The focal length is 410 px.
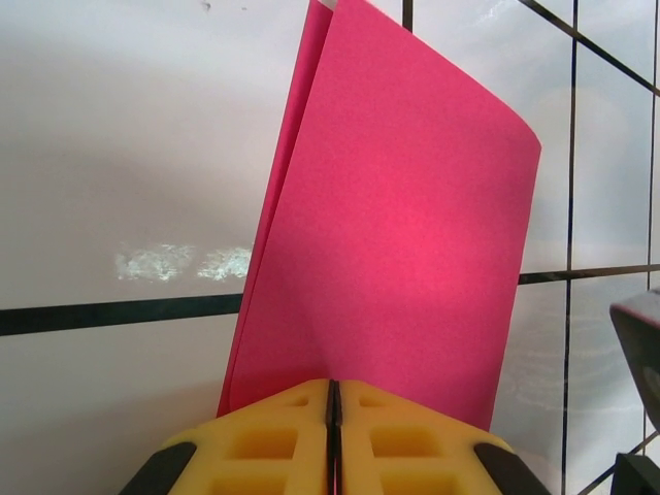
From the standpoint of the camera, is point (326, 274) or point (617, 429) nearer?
point (326, 274)

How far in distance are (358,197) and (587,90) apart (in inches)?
5.62

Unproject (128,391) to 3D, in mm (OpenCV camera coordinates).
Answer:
(-35, 25, 71)

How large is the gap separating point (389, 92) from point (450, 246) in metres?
0.05

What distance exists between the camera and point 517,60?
142 millimetres

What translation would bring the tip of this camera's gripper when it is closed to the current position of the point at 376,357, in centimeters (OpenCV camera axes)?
(1.1, -0.7, 1.1)

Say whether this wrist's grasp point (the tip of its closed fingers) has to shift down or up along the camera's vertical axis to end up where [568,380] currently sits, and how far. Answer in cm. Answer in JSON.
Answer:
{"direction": "down", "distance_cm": 2.1}

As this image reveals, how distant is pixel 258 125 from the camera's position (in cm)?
8.5

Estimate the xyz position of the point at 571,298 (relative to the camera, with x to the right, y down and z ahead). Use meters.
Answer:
(0.104, 0.021, 0.172)

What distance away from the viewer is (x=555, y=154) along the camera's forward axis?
0.16 meters

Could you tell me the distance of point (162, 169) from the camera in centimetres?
7.3

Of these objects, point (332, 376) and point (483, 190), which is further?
point (483, 190)

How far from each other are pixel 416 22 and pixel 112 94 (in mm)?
83

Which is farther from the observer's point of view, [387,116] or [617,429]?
[617,429]

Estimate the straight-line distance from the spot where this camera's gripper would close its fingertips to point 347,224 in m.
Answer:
0.04

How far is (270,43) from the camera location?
8.6 centimetres

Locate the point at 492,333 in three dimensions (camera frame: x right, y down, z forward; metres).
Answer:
(0.055, 0.028, 0.136)

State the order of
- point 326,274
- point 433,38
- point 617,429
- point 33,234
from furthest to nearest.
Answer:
point 617,429
point 433,38
point 326,274
point 33,234

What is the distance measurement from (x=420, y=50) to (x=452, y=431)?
0.315 feet

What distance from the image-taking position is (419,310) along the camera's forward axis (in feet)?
0.37

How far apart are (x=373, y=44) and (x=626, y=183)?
17.6cm

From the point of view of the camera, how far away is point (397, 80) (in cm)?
10.7

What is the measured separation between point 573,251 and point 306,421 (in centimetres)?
15.1

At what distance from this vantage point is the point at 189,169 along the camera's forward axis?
7.6 centimetres

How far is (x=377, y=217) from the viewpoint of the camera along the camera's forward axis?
10.4 centimetres

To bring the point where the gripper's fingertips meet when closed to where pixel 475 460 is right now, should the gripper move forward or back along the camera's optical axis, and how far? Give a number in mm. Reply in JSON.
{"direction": "back", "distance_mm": 35}

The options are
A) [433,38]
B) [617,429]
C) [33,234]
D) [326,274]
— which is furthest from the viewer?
[617,429]
